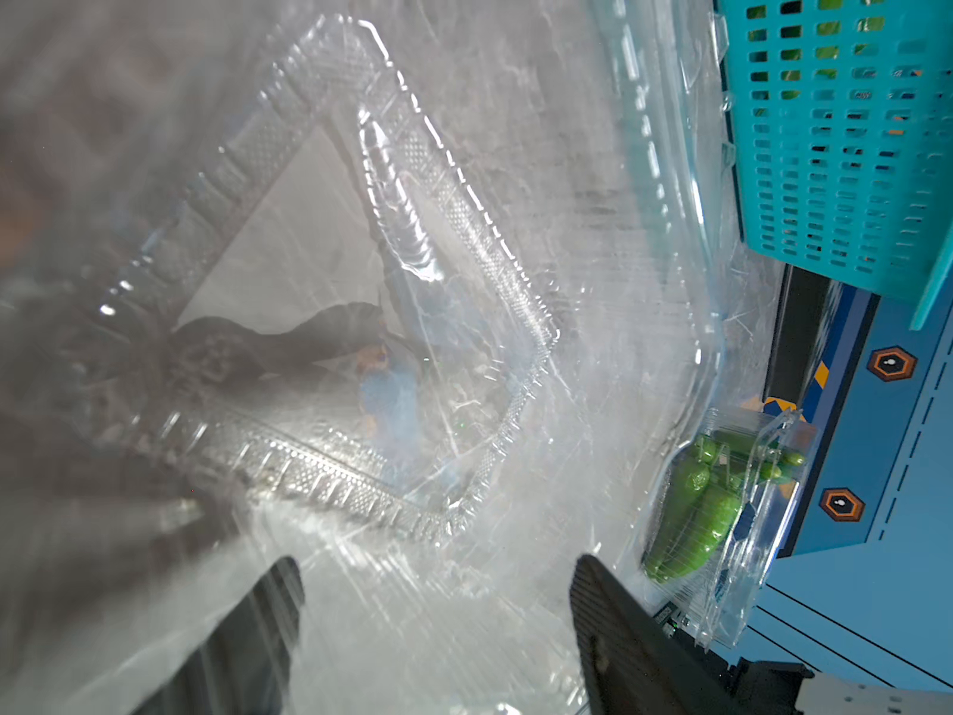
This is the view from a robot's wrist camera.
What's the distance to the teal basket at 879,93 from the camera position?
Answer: 17.5 centimeters
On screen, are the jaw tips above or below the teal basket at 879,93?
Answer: Below
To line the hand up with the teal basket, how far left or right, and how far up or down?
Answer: 19.2 centimeters right; 10.4 centimeters up
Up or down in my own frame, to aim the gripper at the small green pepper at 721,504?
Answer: Down
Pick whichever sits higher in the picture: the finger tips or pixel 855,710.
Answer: The finger tips
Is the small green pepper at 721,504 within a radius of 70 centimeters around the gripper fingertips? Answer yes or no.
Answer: Yes
